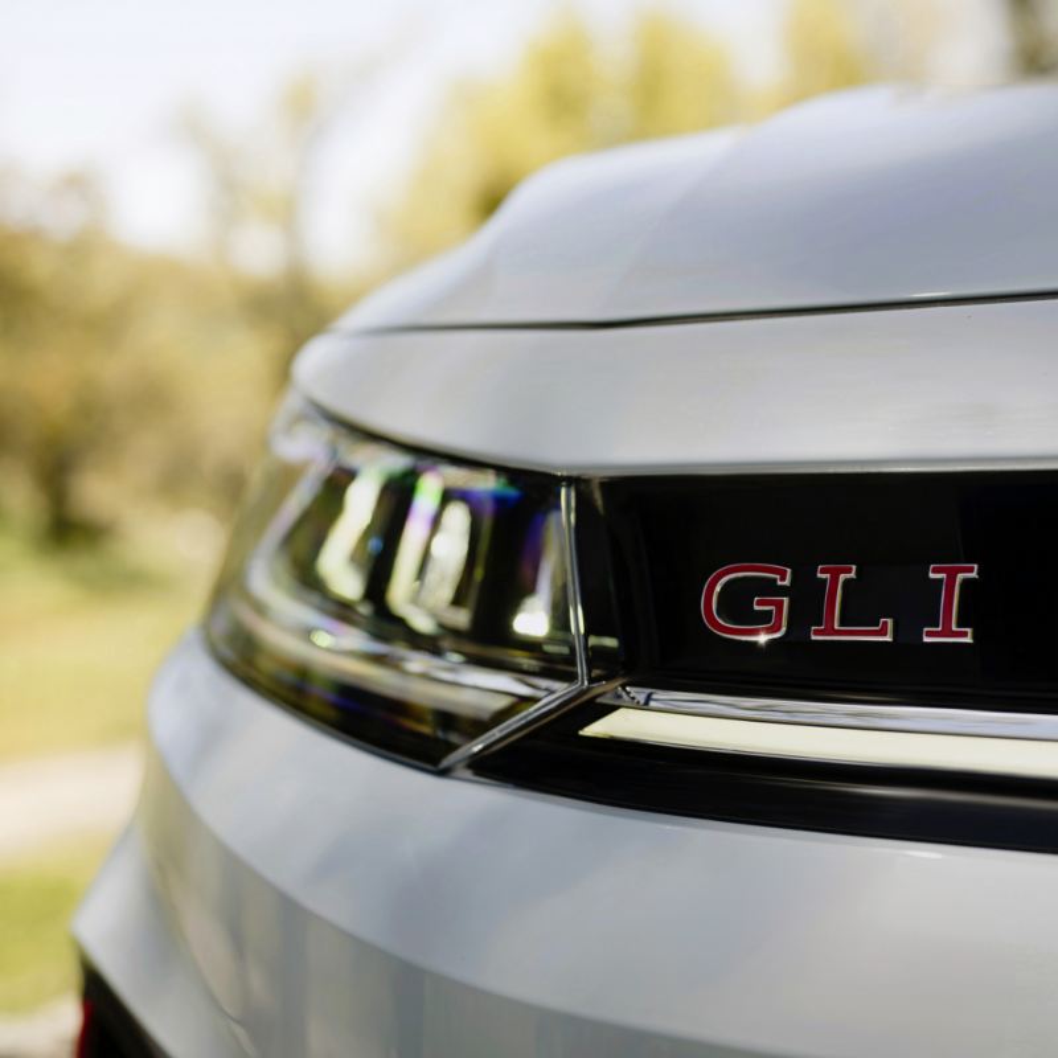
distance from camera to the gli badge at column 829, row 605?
about 36 inches
